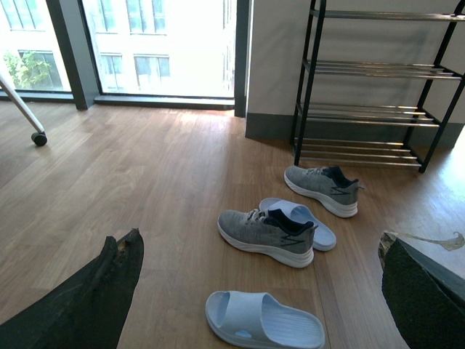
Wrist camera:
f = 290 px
the on-screen vertical direction for getting the caster to the grey sneaker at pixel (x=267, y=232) is down
to get centred horizontally in the frame, the caster needs to go right.
With respect to the black rack at pixel (x=409, y=118), the caster is positioned to the left in the frame.
The way the black rack at pixel (x=409, y=118) must go, vertically in the frame, to land at the grey sneaker is down.
